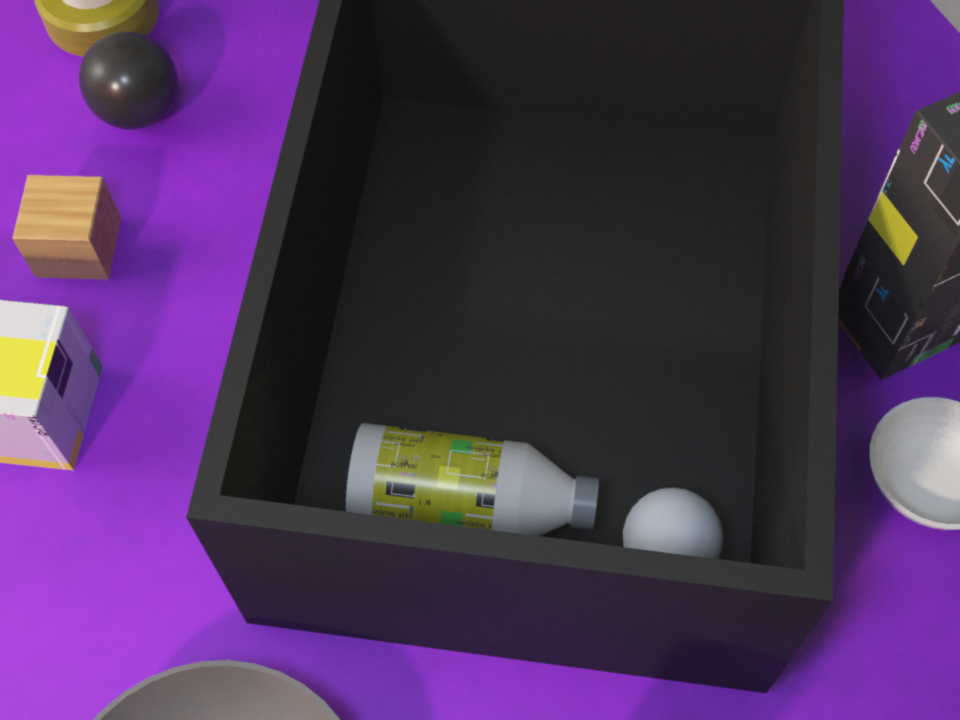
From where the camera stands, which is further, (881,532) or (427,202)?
(427,202)

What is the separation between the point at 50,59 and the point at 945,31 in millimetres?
654

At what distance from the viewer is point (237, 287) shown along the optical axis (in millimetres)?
884

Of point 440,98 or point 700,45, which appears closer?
point 700,45

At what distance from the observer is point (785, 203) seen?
819 mm

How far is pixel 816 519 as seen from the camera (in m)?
0.622

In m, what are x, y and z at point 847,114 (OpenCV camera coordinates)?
(0.259, -0.173, 0.943)

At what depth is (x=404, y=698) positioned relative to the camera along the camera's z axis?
756 millimetres

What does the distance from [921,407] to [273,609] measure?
404mm

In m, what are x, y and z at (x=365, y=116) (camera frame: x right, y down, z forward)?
(-0.076, -0.162, 0.892)

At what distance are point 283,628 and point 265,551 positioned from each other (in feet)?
0.445

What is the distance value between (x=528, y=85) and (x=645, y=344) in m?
0.202

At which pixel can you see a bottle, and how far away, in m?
[464, 482], 0.749 m

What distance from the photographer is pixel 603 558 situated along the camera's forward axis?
61.5 centimetres

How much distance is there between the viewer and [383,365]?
852mm

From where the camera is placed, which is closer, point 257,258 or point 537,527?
point 257,258

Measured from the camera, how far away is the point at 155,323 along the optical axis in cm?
87.2

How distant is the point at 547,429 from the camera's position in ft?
2.720
